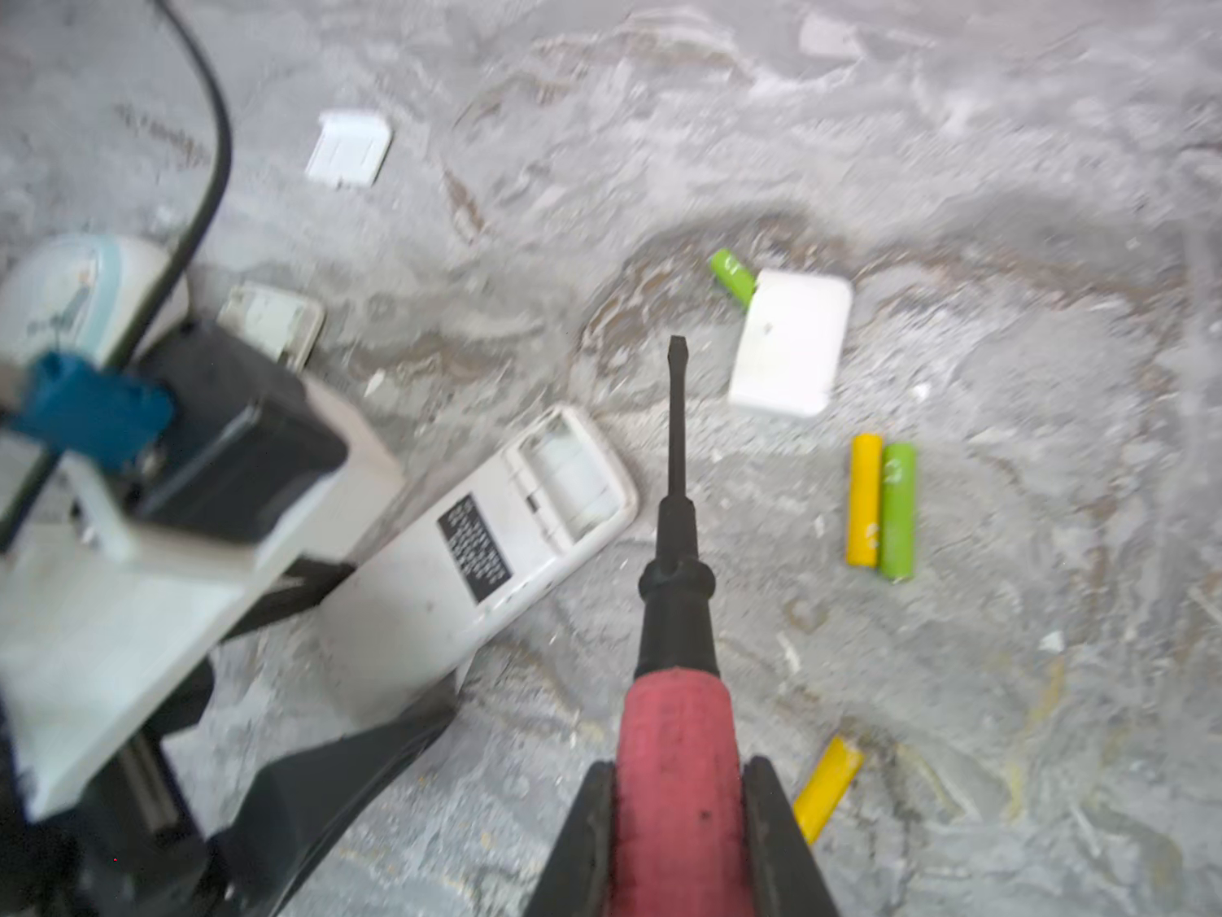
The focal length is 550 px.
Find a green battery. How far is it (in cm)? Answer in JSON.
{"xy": [900, 462], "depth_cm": 18.4}
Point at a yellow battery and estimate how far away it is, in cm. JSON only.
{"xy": [861, 554], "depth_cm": 18.1}
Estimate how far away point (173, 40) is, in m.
0.377
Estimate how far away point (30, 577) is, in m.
0.111
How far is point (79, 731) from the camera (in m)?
0.110
